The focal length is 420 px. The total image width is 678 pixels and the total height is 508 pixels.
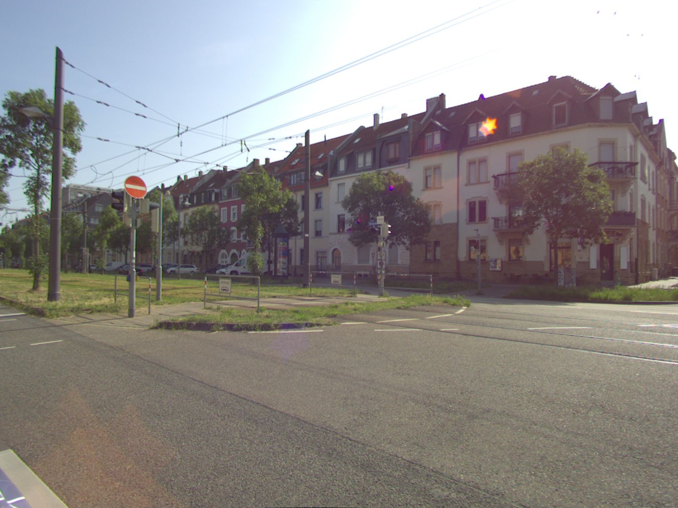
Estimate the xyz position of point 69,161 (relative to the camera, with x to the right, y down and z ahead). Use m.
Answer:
(-11.67, -3.89, 17.68)

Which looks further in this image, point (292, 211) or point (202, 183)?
point (202, 183)

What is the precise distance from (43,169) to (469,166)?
3235 cm

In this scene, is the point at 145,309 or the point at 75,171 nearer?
the point at 145,309

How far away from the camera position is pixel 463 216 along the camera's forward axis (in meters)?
38.6

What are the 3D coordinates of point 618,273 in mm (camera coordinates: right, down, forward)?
(20449, 1383, 32087)

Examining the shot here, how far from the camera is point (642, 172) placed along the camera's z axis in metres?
36.0

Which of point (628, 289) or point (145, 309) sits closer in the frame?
point (145, 309)

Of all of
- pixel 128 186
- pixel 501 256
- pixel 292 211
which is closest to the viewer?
pixel 128 186

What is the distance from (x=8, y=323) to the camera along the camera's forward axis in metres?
9.64

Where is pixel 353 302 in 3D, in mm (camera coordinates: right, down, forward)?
(489, 1629, 14838)

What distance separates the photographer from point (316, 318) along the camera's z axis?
9814mm

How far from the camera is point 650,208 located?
1608 inches

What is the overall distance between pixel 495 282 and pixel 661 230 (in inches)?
907

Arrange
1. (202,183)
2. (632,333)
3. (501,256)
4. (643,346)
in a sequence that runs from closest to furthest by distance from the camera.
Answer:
(643,346), (632,333), (501,256), (202,183)

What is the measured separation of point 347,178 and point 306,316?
1540 inches

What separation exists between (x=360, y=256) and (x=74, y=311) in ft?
120

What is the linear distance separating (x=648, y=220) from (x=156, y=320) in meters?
42.2

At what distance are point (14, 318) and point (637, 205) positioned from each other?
4014cm

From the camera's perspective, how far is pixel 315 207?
51.4 meters

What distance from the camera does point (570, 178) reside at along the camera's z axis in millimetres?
26933

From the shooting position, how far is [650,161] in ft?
134

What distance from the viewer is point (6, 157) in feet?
50.4
